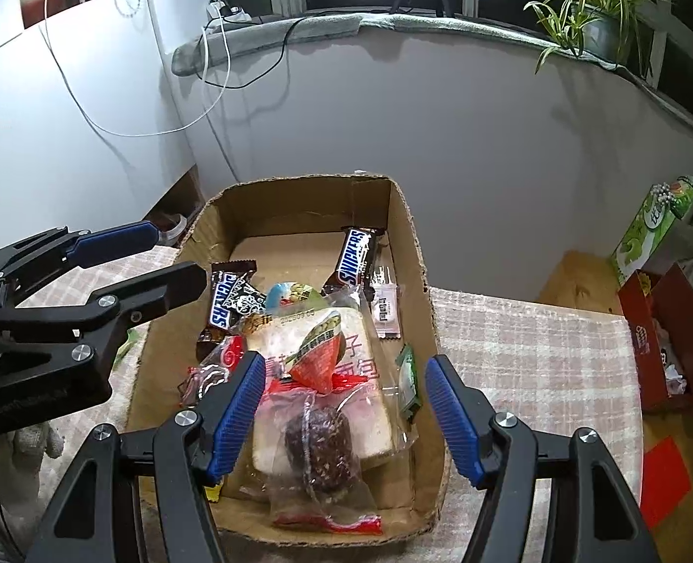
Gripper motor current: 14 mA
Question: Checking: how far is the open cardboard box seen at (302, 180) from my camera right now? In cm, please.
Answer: Maybe 24.9 cm.

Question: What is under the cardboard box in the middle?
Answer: A checked tablecloth

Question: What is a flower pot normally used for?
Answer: It is used for holding and growing a plant.

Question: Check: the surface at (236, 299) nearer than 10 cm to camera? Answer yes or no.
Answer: No

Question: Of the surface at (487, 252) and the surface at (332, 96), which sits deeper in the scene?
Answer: Looks like the surface at (487, 252).

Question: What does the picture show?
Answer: Robot gripper fingers are around an open container of packaged items on a checked cloth, near a pale wall.

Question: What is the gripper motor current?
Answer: 14 mA

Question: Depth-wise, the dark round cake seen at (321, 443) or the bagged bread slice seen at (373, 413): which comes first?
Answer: It looks like the dark round cake is nearer.

